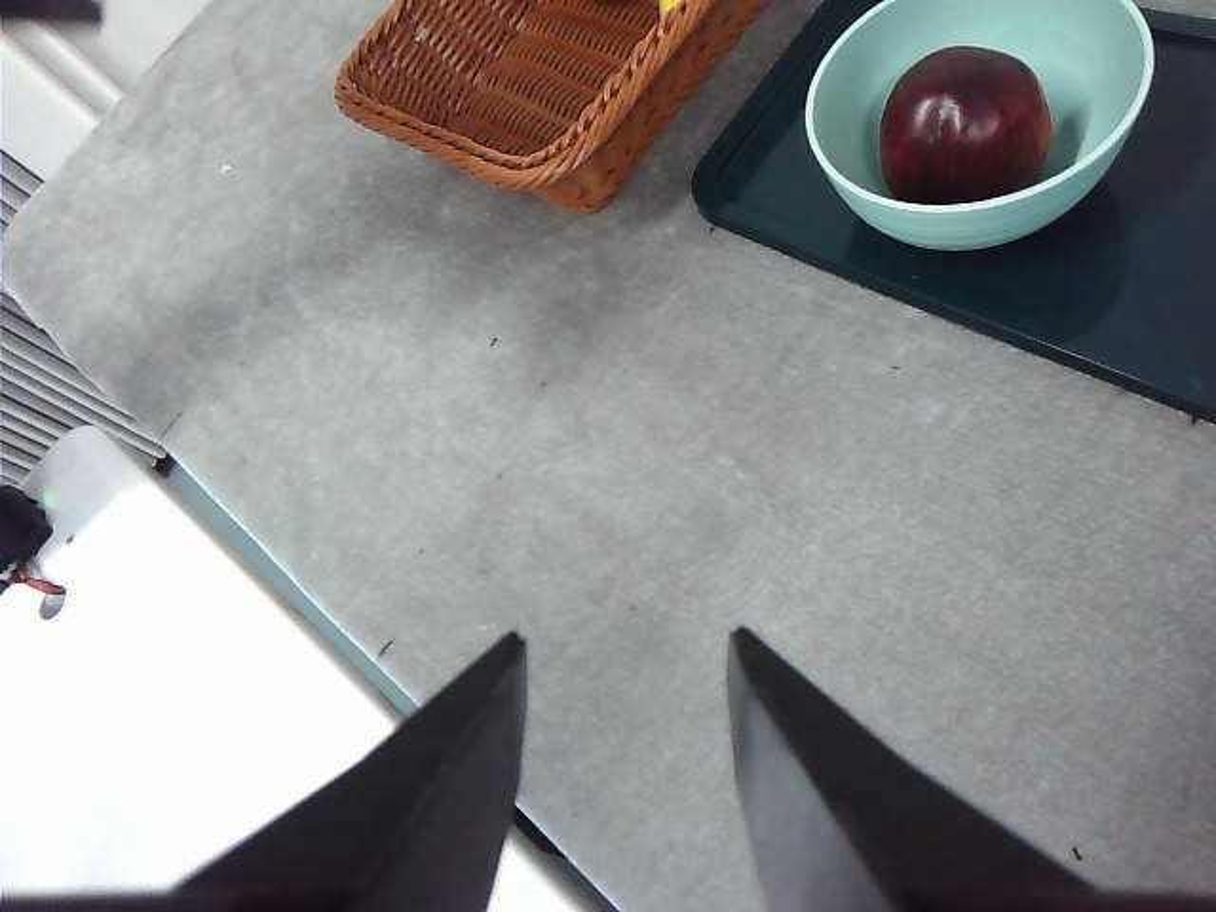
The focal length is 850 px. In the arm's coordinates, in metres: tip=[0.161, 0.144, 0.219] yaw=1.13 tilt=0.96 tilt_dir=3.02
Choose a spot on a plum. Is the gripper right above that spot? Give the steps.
Plum: pixel (964, 124)
Spot straight below the gripper: (867, 824)
Gap right in the picture ≈ 0.076 m
Gap up in the picture ≈ 0.228 m
Picture right, in the arm's axes = (cos(yaw), sin(yaw)) = (cos(1.13), sin(1.13)) = (0.427, 0.904)
Picture up, in the arm's axes = (-sin(yaw), cos(yaw)) = (-0.904, 0.427)
Move = gap right × picture right + gap up × picture up = 0.076 × (0.427, 0.904) + 0.228 × (-0.904, 0.427) = (-0.174, 0.166) m
New position = tip + move = (0.161, 0.144) + (-0.174, 0.166) = (-0.013, 0.310) m
Length of the move = √((-0.174)² + 0.166²) = 0.240 m
Lined up (within 0.02 m)? 0.240 ≥ 0.02, so no
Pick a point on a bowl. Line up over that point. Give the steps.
Bowl: pixel (836, 160)
Spot straight below the gripper: (867, 824)
Gap right in the picture ≈ 0.029 m (as if seen from straight overhead; perspective puts the point's pixel left of the landing spot)
Gap up in the picture ≈ 0.241 m
Picture right, in the arm's axes = (cos(yaw), sin(yaw)) = (cos(1.13), sin(1.13)) = (0.427, 0.904)
Picture up, in the arm's axes = (-sin(yaw), cos(yaw)) = (-0.904, 0.427)
Move = gap right × picture right + gap up × picture up = 0.029 × (0.427, 0.904) + 0.241 × (-0.904, 0.427) = (-0.205, 0.129) m
New position = tip + move = (0.161, 0.144) + (-0.205, 0.129) = (-0.044, 0.273) m
Length of the move = √((-0.205)² + 0.129²) = 0.242 m
Already lined up (within 0.02 m)? 0.242 ≥ 0.02, so no
